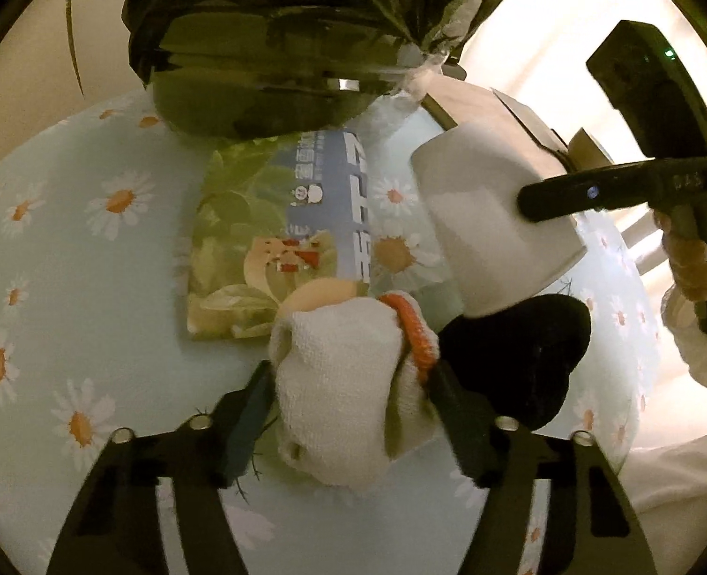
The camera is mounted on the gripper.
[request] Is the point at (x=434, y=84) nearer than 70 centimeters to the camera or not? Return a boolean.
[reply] true
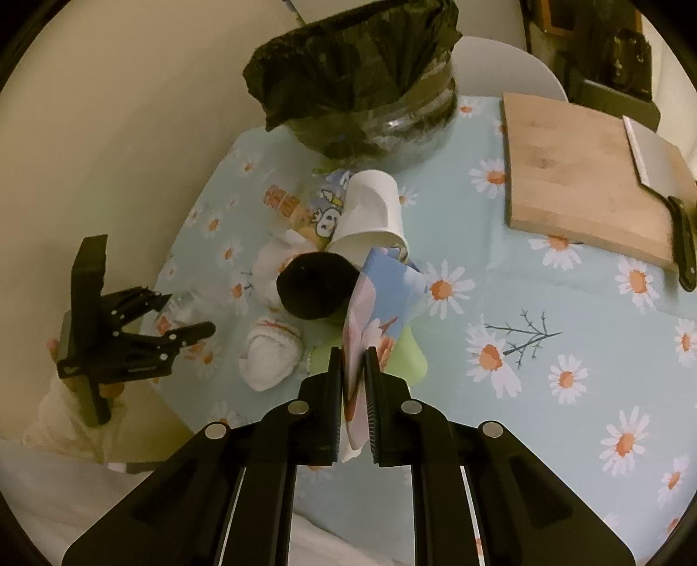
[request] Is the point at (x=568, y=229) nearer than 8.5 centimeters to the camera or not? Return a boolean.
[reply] false
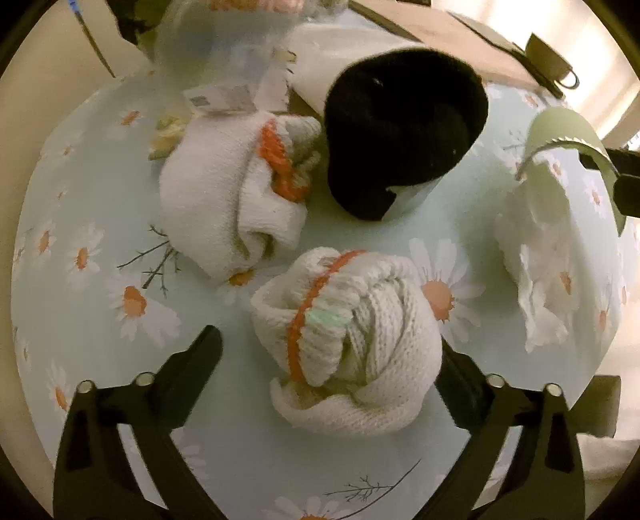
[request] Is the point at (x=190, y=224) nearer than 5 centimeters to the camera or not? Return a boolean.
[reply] false
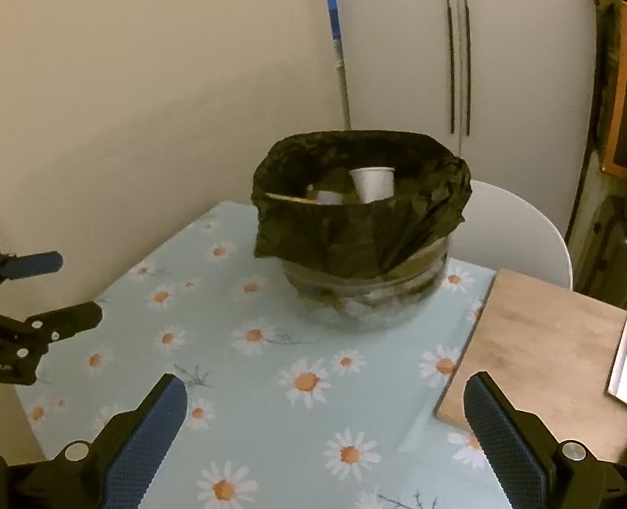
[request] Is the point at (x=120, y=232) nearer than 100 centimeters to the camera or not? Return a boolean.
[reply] true
